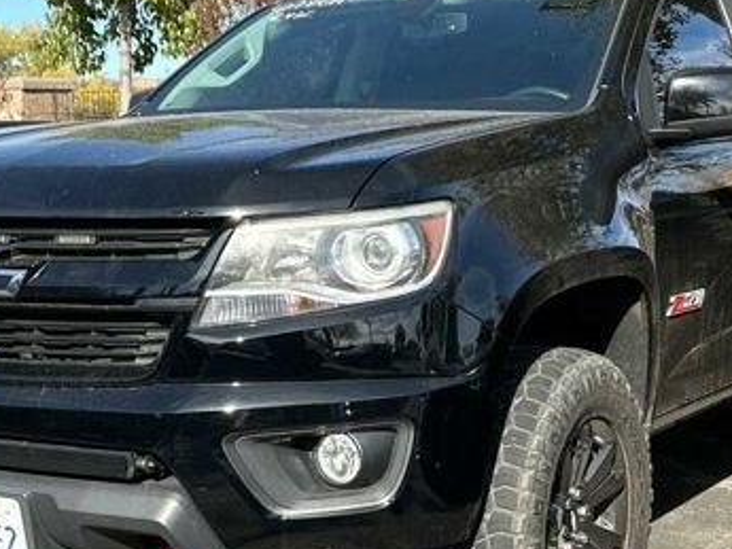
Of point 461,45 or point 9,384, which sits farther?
point 461,45

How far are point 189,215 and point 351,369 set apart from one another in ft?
1.51

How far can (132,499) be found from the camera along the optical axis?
2.76 m

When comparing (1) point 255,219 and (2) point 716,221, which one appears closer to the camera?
(1) point 255,219

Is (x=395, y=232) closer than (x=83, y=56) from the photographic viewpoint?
Yes

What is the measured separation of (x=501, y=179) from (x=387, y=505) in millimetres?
788

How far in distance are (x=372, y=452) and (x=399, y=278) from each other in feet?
1.18

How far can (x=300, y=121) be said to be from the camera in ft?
11.5

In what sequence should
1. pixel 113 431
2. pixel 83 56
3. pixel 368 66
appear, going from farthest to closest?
pixel 83 56
pixel 368 66
pixel 113 431

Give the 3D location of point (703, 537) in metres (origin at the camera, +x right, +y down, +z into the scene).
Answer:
(1.13, 0.88, 4.52)

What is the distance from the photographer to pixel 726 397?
4226mm

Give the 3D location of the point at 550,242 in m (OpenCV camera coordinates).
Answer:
(0.42, -0.07, 3.11)

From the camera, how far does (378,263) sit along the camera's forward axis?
2796 millimetres

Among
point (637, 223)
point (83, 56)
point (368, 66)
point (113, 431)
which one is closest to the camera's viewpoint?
point (113, 431)

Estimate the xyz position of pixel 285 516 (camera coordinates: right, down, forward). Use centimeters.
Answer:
(-17, 50, 276)

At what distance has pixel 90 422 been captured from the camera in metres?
2.78

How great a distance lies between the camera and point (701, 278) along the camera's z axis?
3.85m

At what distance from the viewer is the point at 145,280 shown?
281cm

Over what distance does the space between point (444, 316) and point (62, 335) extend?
0.82 meters

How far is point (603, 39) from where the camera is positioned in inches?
151

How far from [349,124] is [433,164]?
522 millimetres

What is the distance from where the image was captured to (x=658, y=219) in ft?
11.8

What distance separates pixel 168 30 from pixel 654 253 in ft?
60.4
